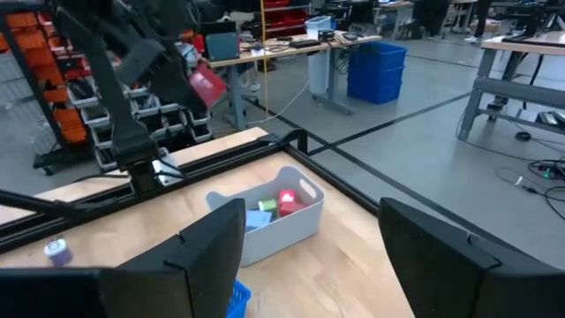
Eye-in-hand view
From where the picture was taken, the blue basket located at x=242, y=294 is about 38.9 cm away.
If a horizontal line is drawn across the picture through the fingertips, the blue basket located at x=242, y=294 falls below it.
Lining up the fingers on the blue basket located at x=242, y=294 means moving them 6.8 cm left and 25.4 cm down.
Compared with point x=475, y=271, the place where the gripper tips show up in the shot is higher.
